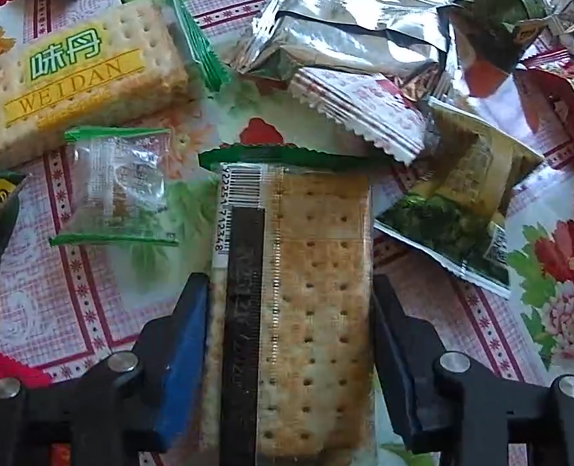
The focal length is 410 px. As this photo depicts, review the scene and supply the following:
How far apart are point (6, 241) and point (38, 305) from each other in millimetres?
29

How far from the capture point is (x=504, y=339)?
0.432ft

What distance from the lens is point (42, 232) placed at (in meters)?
0.131

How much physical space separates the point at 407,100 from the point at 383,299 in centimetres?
7.2

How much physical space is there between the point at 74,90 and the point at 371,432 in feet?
0.482

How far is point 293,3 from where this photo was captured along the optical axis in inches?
5.67

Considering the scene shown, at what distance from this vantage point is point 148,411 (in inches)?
2.83

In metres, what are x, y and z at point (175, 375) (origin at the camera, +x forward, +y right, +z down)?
(0.082, -0.024, 0.031)

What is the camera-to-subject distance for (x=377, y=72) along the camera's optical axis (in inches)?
5.38

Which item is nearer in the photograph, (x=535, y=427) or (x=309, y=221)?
(x=535, y=427)

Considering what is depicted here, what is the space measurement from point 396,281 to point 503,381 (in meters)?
0.063

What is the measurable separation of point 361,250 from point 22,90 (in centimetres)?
13.5

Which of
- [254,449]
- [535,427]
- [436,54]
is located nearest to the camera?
[535,427]

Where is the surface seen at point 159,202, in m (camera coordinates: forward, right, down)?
(0.127, -0.041, -0.009)

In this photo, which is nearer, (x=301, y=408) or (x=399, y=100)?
(x=301, y=408)

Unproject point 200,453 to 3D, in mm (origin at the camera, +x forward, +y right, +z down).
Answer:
(98, -23, 60)

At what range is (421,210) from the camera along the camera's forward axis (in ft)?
0.412

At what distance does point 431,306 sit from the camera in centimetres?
13.4

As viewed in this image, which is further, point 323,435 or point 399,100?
point 399,100

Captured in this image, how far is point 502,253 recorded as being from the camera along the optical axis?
0.123 m

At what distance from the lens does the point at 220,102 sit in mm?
151

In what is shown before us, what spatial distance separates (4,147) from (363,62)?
0.442ft

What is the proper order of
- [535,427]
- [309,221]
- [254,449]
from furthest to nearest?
1. [309,221]
2. [254,449]
3. [535,427]
